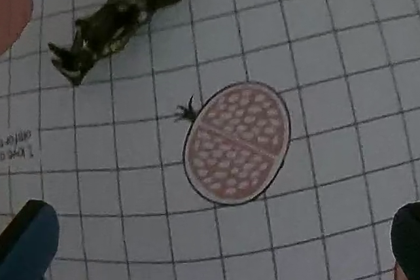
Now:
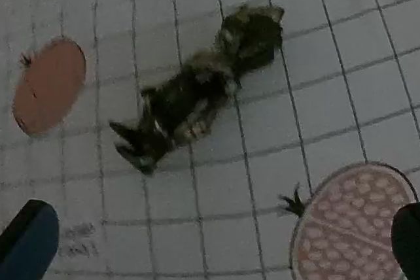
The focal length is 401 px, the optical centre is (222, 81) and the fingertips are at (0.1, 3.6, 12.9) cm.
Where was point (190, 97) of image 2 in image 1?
[111, 24]
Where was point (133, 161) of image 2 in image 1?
[64, 73]
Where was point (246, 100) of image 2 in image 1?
[157, 30]
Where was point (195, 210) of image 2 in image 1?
[111, 116]
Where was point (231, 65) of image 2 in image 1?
[145, 0]
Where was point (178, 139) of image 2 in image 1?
[99, 55]
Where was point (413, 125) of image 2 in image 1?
[288, 55]
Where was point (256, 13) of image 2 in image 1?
out of view
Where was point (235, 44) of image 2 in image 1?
out of view
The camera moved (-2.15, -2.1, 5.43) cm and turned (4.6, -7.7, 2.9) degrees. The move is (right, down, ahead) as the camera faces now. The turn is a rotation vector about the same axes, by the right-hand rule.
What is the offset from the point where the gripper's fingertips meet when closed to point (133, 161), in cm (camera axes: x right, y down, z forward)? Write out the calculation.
In image 1: (64, 73)
Lens distortion: large, but it mostly cancels out here
Corrected for the turn = (64, 73) rotated by (-4.6, 7.7, -2.9) degrees = (124, 111)
Disparity in y = 111 - 161 = -50 px
Pixels from centre = 111 - 81 = 30 px
Depth = (focal length · move down - pixels from centre · move ahead) / disparity = (401 · (-2.1) - 30 · 5.43) / (-50) = (-842.1 - 162.9) / (-50) = -1005 / (-50) = 20.1 cm
Right of the camera ≈ -4.6 cm
Down from the camera ≈ 4.1 cm
From the fingertips = (right, down, depth) - fingertips = (-4.6, 4.1, 20.1) - (0.1, 3.6, 12.9) = (-4.7, 0.5, 7.2) cm
Between the fingers? no
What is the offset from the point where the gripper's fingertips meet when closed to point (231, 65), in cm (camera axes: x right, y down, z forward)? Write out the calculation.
In image 1: (145, 0)
Lens distortion: too large to triangulate
Depth by eye ≈ 19.2 cm
Right of the camera = (x - centre x) · depth / focal length = (231 - 222) · 19.2 / 401 = 0.4 cm
Down from the camera = (y - centre y) · depth / focal length = (65 - 81) · 19.2 / 401 = -0.8 cm
From the fingertips = (right, down, depth) - fingertips = (0.4, -0.8, 19.2) - (0.1, 3.6, 12.9) = (0.3, -4.4, 6.3) cm
Between the fingers? no
